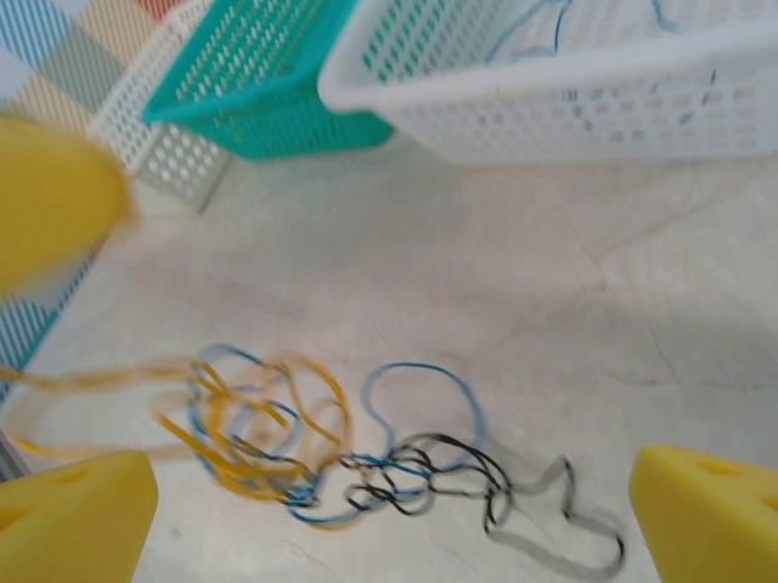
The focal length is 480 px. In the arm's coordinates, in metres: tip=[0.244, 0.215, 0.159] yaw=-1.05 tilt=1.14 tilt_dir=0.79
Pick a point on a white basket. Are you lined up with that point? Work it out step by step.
White basket: at (439, 43)
Going straight down, the gripper lands at: (569, 550)
Error right in the picture ~ -0.007 m
Error up in the picture ~ 0.317 m
Picture right, in the arm's axes = (cos(yaw), sin(yaw)) = (cos(-1.05), sin(-1.05)) = (0.498, -0.867)
Picture up, in the arm's axes = (-sin(yaw), cos(yaw)) = (0.867, 0.498)
Move = error right * picture right + error up * picture up = -0.007 * (0.498, -0.867) + 0.317 * (0.867, 0.498) = (0.271, 0.164) m
Goal = tip + move = (0.244, 0.215) + (0.271, 0.164) = (0.515, 0.379) m
Length of the move = sqrt(0.271**2 + 0.164**2) = 0.317 m
Lined up (within 0.02 m)? 0.317 >= 0.02, so no
